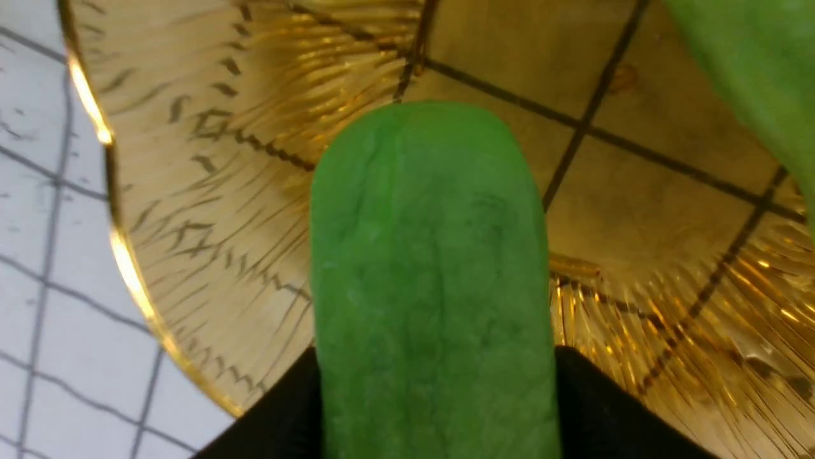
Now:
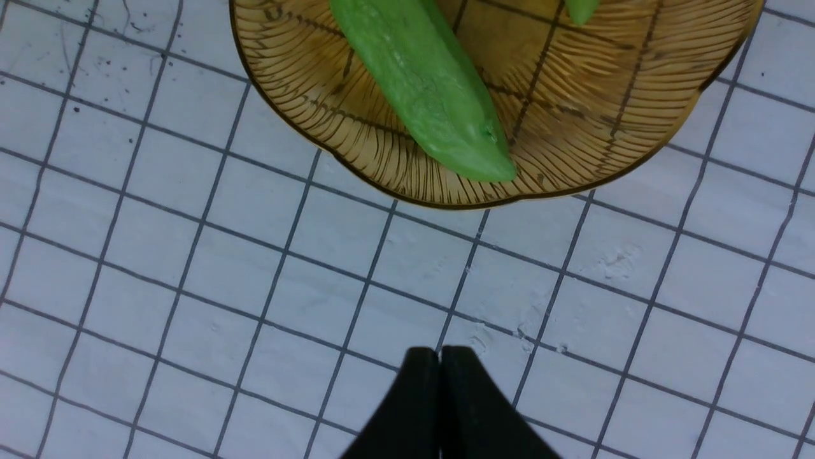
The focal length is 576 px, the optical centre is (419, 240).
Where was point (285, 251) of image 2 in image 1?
out of view
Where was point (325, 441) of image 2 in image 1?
out of view
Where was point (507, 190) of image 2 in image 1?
out of view
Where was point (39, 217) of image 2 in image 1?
out of view
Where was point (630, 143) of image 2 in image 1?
out of view
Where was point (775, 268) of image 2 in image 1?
out of view
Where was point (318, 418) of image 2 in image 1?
out of view
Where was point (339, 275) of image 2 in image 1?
out of view
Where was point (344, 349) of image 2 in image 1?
out of view
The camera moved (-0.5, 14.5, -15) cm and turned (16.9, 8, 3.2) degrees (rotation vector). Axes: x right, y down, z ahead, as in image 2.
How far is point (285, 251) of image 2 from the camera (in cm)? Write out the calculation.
Match in image 1: out of view, so can't triangulate
Depth ≈ 32.0 cm
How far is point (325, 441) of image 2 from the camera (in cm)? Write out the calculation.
Match in image 1: out of view, so can't triangulate
Depth ≈ 32.1 cm
